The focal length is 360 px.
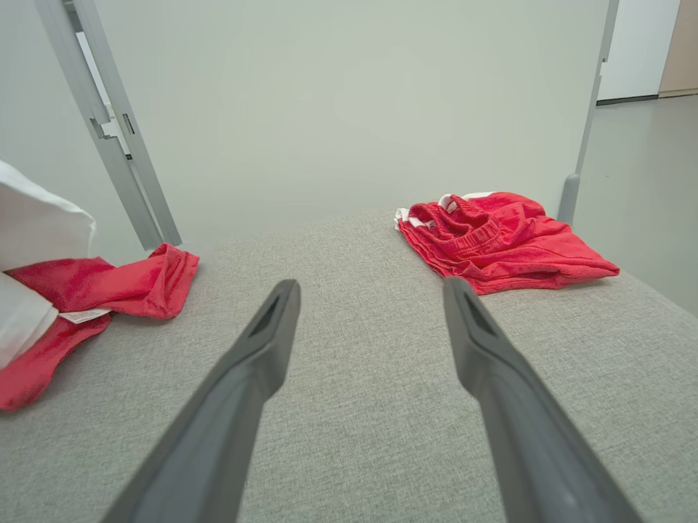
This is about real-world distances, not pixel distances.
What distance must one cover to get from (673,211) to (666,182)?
0.352 metres

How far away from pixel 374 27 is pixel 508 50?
288 millimetres

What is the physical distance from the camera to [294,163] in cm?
73.3

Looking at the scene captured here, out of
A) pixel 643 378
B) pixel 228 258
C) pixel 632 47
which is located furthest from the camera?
pixel 632 47

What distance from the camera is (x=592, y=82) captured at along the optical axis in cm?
79.3

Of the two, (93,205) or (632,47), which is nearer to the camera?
(93,205)

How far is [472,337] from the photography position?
0.277ft

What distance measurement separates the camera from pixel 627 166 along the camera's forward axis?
1.966 m

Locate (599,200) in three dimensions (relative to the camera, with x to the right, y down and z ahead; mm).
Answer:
(1179, -286, 1641)

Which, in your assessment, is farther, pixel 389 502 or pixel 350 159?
pixel 350 159

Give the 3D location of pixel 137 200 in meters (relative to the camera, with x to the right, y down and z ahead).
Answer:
(-0.413, -0.119, 0.704)

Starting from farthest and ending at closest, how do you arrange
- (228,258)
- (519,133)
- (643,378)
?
1. (519,133)
2. (228,258)
3. (643,378)

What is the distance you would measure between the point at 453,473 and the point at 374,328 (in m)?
0.116

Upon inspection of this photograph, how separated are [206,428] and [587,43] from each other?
3.288ft

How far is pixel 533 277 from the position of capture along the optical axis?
0.318m

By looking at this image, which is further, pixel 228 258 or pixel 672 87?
pixel 672 87

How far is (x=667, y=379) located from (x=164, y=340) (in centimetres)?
36.3

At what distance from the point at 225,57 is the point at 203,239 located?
1.161 ft

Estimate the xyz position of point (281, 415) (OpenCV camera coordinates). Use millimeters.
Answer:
(-42, 96, 225)

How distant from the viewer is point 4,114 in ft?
1.916

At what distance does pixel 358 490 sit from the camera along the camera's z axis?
0.187 meters

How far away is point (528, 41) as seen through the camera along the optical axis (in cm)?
71.4

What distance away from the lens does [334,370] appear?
251 mm
